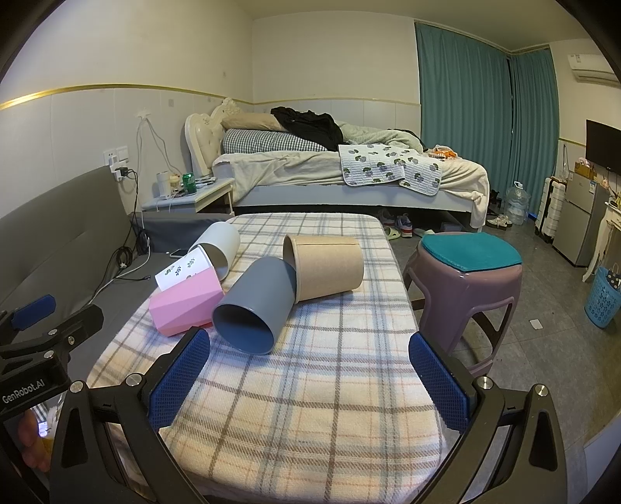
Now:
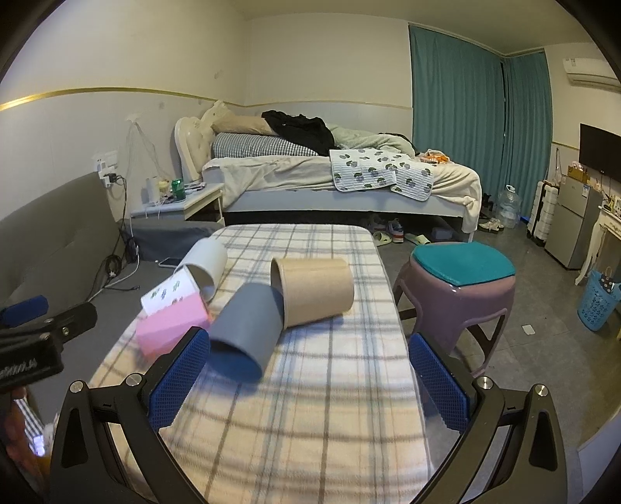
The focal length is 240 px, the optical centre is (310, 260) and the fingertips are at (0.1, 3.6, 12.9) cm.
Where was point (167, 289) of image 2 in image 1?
[181, 266]
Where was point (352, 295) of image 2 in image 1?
[362, 274]
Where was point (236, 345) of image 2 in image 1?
[251, 311]
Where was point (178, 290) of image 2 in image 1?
[192, 267]
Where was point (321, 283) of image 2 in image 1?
[333, 259]
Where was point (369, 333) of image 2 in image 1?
[378, 309]
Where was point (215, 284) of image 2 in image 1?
[229, 265]
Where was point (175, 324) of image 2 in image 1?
[189, 297]
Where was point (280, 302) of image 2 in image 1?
[292, 276]
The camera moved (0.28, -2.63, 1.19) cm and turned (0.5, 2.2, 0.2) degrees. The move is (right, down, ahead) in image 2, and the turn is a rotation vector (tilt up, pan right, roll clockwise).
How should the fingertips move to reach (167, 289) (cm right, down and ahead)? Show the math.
Same point in image 1: (181, 266)
Lens distortion: too large to triangulate
Estimated depth ~ 27.2 cm
Right of the camera ~ -18.7 cm
Down from the camera ~ 3.8 cm
From the fingertips = (right, down, depth) - fingertips = (-18.7, 3.8, 27.2) - (0.1, 3.6, 12.9) = (-18.8, 0.2, 14.3) cm
Between the fingers? no
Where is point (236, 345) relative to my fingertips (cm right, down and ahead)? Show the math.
Same point in image 1: (251, 311)
Lens distortion: too large to triangulate
Estimated depth ~ 19.1 cm
Right of the camera ~ -6.3 cm
Down from the camera ~ 7.3 cm
From the fingertips = (right, down, depth) - fingertips = (-6.3, 7.3, 19.1) - (0.1, 3.6, 12.9) = (-6.4, 3.7, 6.2) cm
Between the fingers? no
